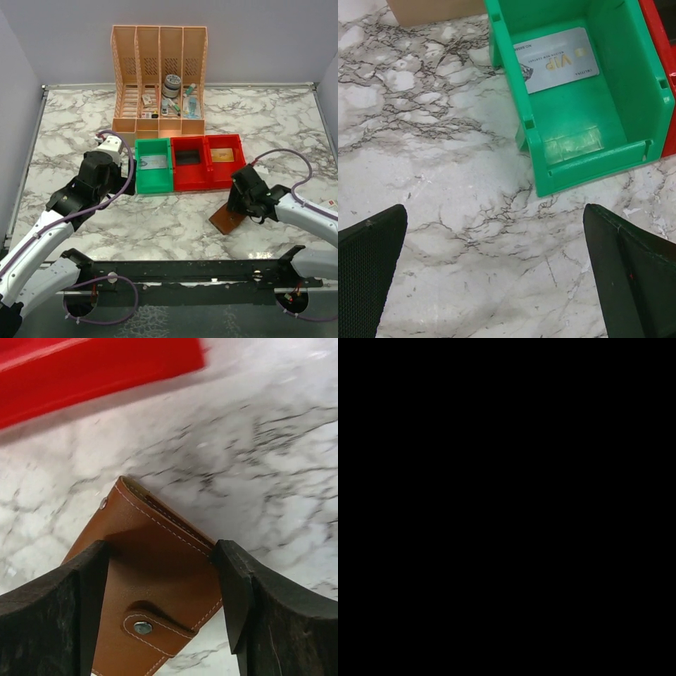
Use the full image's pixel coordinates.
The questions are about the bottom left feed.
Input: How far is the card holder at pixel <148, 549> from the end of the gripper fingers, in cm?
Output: Roughly 0.9 centimetres.
